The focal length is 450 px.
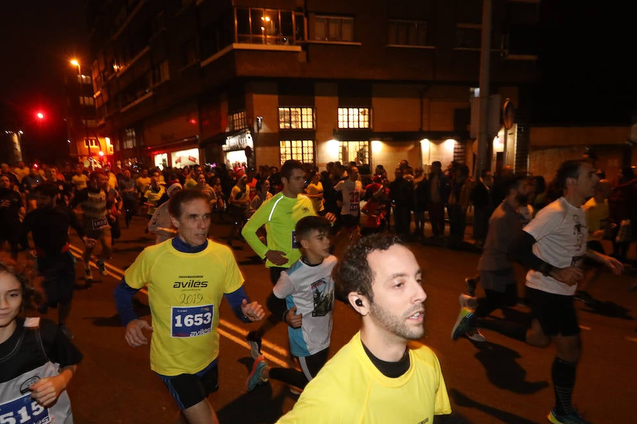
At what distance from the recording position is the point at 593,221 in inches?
315

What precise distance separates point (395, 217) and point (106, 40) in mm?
51460

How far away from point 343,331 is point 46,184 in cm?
459

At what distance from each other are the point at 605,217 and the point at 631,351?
3.21 metres

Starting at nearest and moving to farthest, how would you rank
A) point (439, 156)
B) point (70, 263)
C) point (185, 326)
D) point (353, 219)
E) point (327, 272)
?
point (185, 326), point (327, 272), point (70, 263), point (353, 219), point (439, 156)

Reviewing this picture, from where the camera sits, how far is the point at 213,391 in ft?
10.4

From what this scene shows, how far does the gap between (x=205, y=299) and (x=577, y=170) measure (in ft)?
10.9

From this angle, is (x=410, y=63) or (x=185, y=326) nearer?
(x=185, y=326)

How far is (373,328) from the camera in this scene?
5.55ft

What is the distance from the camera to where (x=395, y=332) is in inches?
64.0

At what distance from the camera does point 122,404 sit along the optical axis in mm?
4422

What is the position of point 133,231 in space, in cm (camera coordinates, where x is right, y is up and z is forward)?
(-655, -70, 1559)

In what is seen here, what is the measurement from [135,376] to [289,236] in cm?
240

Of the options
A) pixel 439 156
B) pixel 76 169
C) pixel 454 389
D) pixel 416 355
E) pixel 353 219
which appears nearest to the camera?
pixel 416 355

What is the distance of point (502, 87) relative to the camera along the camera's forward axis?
29084 mm

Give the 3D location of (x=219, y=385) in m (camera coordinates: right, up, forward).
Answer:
(-1.09, -1.90, 4.81)

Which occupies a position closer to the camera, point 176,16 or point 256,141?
point 256,141

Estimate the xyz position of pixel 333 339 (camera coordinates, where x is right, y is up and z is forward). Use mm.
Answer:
(189, -1694, 5919)

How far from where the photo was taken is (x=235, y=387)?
4.79m

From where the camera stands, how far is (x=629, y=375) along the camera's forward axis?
4.92 m

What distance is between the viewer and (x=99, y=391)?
4.68 meters

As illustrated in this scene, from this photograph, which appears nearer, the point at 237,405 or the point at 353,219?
the point at 237,405

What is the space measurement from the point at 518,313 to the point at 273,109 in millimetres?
20223
